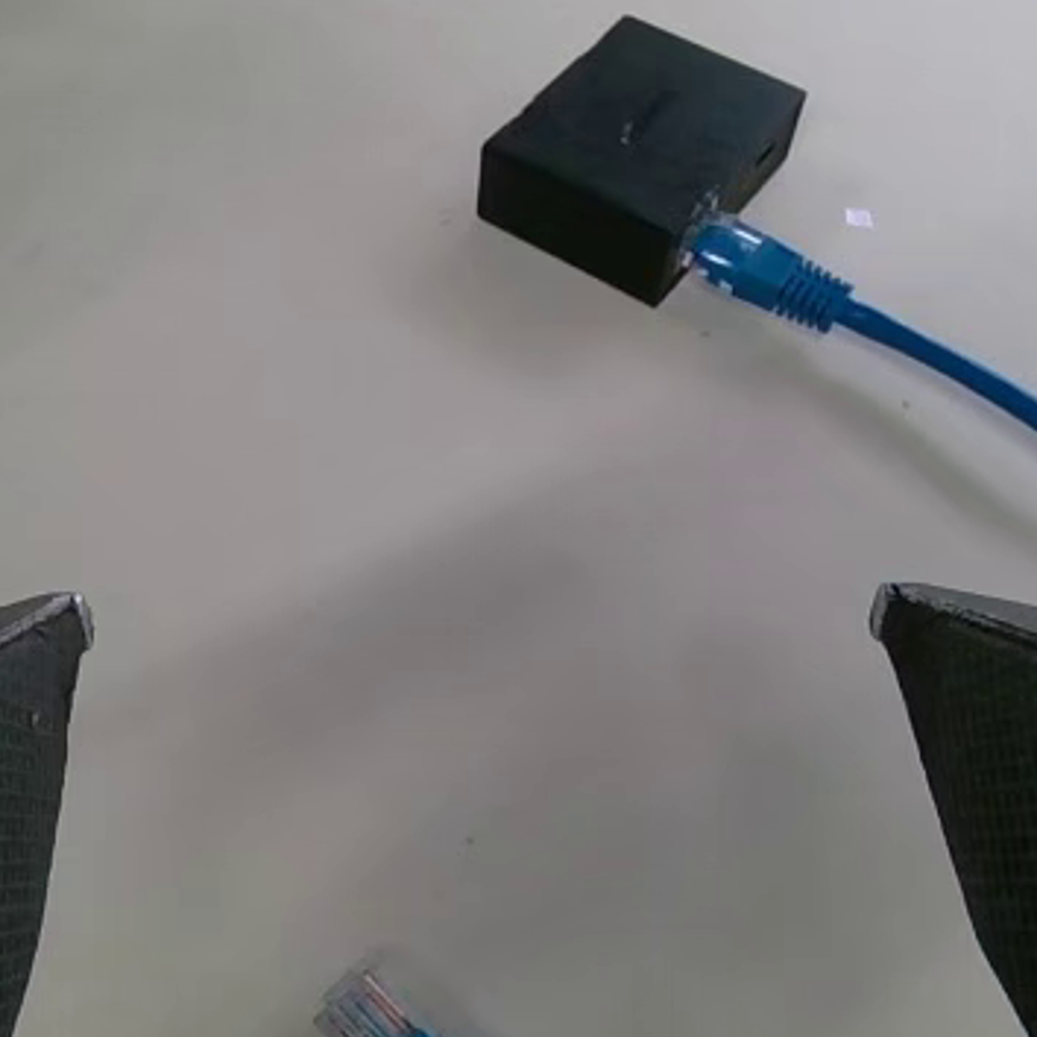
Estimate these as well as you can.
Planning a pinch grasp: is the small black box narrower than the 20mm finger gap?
No.

